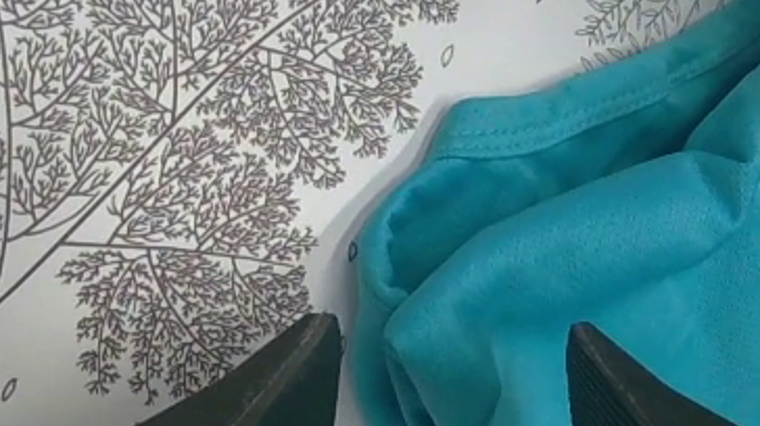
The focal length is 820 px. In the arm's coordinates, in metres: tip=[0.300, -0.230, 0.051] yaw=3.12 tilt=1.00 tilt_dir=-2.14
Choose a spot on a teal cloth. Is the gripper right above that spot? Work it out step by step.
Teal cloth: pixel (694, 197)
Where the gripper would land: (407, 326)
Error right in the picture ≈ 0.059 m
Error up in the picture ≈ 0.024 m
Picture right, in the arm's axes = (cos(yaw), sin(yaw)) = (cos(3.12), sin(3.12)) = (-1.000, 0.022)
Picture up, in the arm's axes = (-sin(yaw), cos(yaw)) = (-0.022, -1.000)
Move = error right * picture right + error up * picture up = 0.059 * (-1.000, 0.022) + 0.024 * (-0.022, -1.000) = (-0.060, -0.023) m
Goal = tip + move = (0.300, -0.230) + (-0.060, -0.023) = (0.240, -0.253) m
Distance to move = sqrt((-0.060)^2 + (-0.023)^2) = 0.064 m
Lined up (within 0.02 m)? 0.064 >= 0.02, so no
